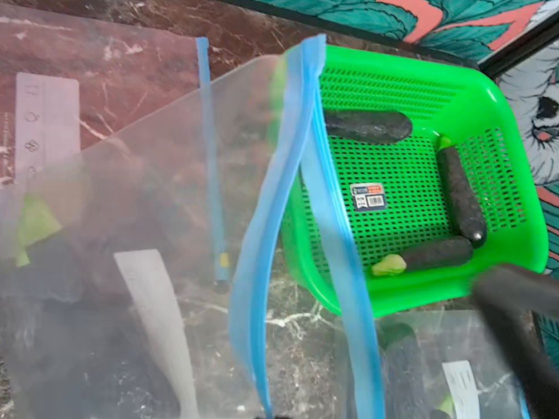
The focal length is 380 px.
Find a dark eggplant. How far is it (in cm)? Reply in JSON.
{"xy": [467, 218], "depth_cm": 53.9}
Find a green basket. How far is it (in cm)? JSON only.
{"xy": [451, 100], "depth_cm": 55.8}
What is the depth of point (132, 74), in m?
0.415
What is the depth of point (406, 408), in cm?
41.8
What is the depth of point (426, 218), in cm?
55.4
